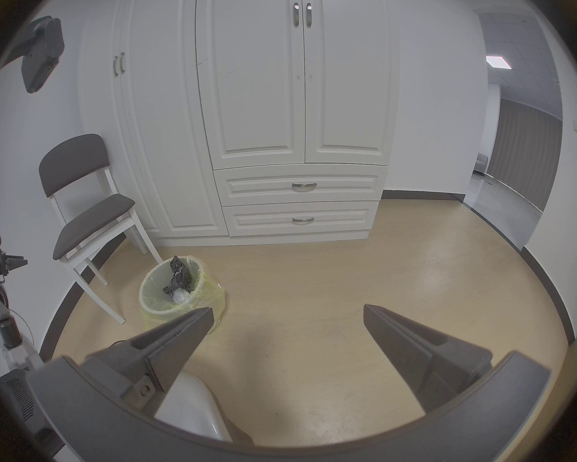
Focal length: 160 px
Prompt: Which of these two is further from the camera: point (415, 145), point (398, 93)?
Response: point (415, 145)

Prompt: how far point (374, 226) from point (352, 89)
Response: about 83.6 cm

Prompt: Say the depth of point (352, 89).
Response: about 47.2 cm

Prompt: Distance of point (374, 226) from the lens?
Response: about 104.6 cm

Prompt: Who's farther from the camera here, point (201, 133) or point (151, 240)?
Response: point (151, 240)

